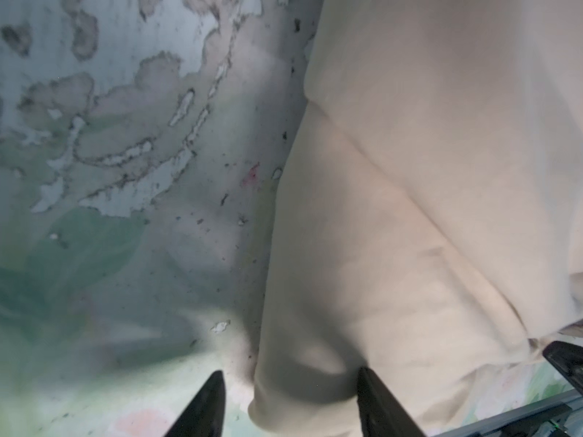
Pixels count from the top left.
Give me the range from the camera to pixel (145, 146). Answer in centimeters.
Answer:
It's roughly 8.0 cm from the lens.
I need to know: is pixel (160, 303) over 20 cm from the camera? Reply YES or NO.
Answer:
NO
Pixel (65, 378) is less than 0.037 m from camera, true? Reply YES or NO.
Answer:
NO
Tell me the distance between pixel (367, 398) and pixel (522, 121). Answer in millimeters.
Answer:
They're about 90 mm apart.
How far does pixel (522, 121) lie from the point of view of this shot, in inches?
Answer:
Roughly 2.8 in from the viewpoint.
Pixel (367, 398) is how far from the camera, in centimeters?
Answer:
Looks like 7.6 cm.
